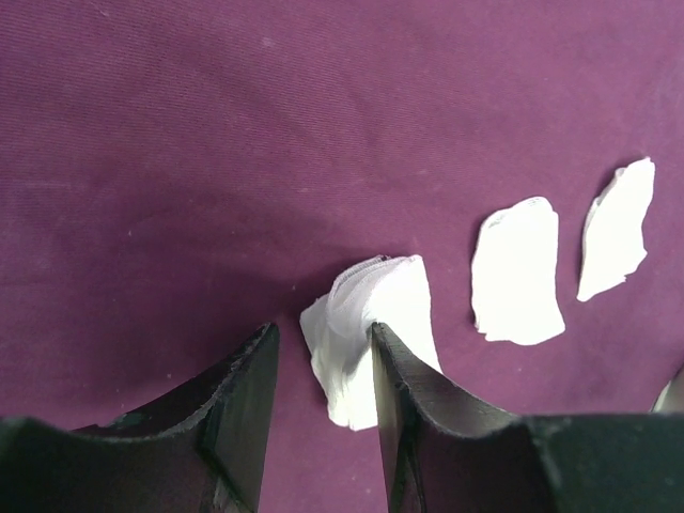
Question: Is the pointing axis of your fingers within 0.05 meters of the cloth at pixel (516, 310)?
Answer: No.

